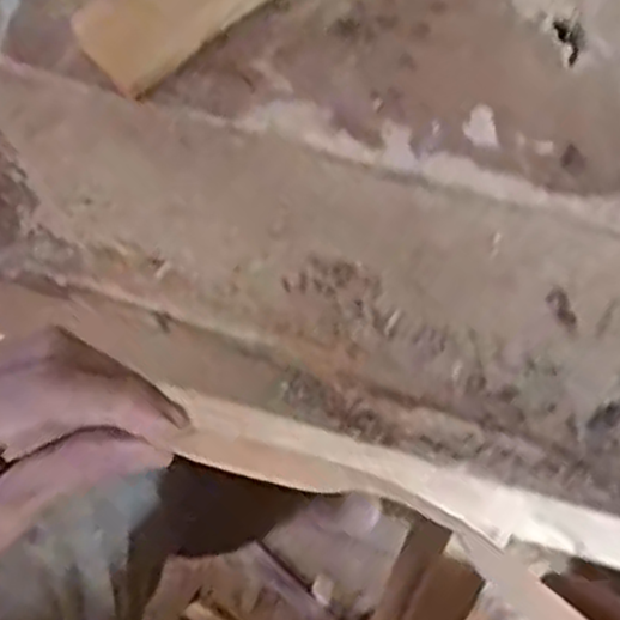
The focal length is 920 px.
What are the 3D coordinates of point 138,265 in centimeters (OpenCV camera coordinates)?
(-8.6, -2.2, 45.7)

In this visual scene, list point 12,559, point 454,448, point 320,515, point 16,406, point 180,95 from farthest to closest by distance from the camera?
point 320,515
point 454,448
point 12,559
point 180,95
point 16,406

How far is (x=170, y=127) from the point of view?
499mm

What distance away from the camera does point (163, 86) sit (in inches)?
19.90

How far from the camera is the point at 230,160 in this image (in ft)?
1.621

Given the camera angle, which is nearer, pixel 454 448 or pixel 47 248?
pixel 47 248

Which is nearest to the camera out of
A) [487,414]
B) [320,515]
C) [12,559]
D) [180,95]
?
[487,414]

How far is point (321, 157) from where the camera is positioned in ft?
1.627

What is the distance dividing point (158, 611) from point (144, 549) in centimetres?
48.0

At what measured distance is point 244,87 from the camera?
1.683ft

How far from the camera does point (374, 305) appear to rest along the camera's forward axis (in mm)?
462

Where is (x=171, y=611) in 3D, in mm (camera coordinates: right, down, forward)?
(-167, 364, 1113)

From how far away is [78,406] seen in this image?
12.12 inches

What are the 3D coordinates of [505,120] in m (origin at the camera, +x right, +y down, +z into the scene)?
(0.107, -0.104, 0.516)

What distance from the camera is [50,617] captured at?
23.64 inches

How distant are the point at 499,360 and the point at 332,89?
0.180 metres

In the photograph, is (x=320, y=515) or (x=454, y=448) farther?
(x=320, y=515)

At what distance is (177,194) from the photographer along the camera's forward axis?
0.480m

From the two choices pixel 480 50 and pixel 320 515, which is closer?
pixel 480 50

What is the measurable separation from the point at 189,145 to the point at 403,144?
115 millimetres

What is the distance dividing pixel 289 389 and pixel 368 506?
0.439m

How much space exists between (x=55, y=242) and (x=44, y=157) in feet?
0.174

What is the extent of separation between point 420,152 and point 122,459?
0.250 metres
